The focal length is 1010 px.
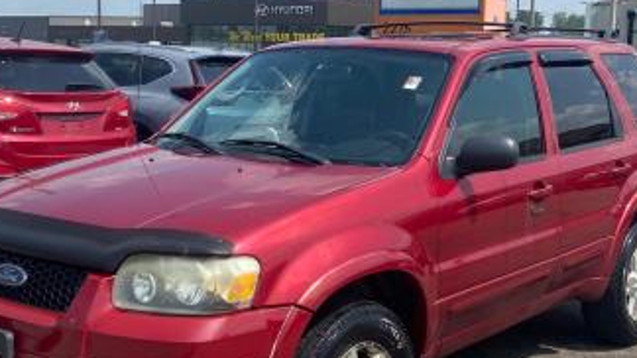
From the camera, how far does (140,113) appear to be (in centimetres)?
1096

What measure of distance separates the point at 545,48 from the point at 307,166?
1.78m

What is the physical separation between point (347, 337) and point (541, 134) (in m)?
1.85

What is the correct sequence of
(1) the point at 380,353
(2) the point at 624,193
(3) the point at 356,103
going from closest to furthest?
(1) the point at 380,353, (3) the point at 356,103, (2) the point at 624,193

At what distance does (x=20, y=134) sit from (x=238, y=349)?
18.9ft

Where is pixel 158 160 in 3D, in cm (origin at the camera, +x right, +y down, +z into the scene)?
(-69, -8, 441)

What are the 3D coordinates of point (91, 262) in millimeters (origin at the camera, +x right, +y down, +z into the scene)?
(-748, 276, 3367)

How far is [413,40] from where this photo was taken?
16.3 feet

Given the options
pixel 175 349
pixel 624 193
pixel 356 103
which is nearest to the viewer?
pixel 175 349

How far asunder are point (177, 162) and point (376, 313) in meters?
1.15

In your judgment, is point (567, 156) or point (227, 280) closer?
point (227, 280)

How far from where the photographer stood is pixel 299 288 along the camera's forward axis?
11.1 feet

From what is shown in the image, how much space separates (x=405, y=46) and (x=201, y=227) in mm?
1793

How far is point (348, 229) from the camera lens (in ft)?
12.0

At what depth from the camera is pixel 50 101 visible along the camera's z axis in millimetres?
8732

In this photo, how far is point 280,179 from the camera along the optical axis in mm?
3918

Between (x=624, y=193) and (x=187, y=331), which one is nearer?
(x=187, y=331)

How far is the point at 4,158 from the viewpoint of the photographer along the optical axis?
8345 millimetres

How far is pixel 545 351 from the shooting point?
572 cm

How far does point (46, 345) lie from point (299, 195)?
1.02m

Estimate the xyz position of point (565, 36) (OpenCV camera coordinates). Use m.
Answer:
(1.45, -0.84, 5.93)

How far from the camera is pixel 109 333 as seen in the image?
128 inches

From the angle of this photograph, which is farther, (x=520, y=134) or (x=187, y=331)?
(x=520, y=134)
